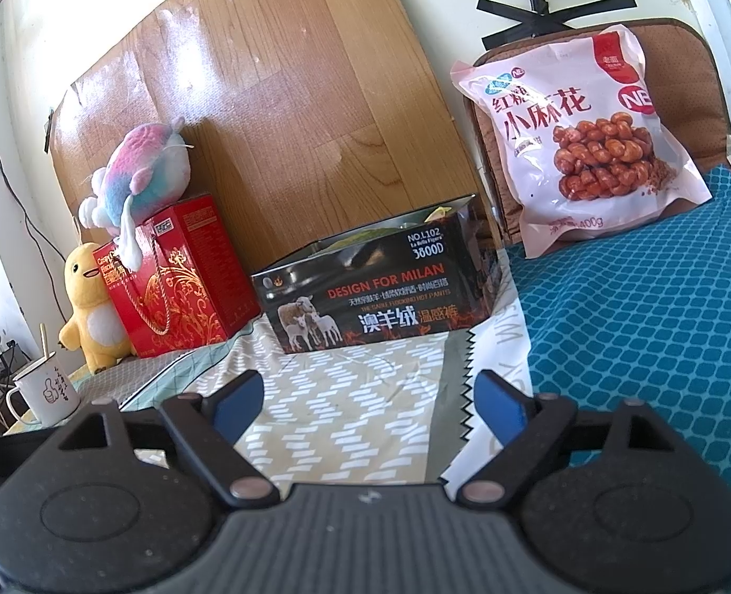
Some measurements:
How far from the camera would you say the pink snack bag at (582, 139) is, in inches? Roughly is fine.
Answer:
12in
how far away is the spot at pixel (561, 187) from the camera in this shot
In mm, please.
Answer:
324mm
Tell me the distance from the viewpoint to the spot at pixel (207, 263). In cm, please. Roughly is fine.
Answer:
50cm
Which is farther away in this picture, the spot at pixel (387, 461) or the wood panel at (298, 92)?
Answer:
The wood panel at (298, 92)
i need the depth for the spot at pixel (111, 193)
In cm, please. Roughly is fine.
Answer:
42cm
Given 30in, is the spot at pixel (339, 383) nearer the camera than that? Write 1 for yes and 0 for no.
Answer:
1
